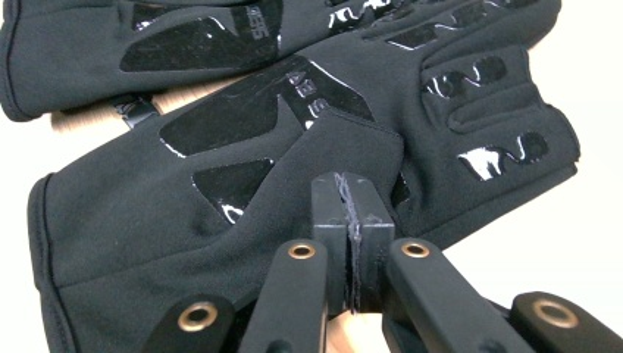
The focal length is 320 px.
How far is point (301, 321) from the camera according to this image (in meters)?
0.05

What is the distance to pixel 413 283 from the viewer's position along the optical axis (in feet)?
0.20

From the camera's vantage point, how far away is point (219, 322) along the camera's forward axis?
0.180ft

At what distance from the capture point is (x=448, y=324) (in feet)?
0.17

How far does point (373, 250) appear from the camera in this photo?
0.08 metres

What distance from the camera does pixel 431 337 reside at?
53mm
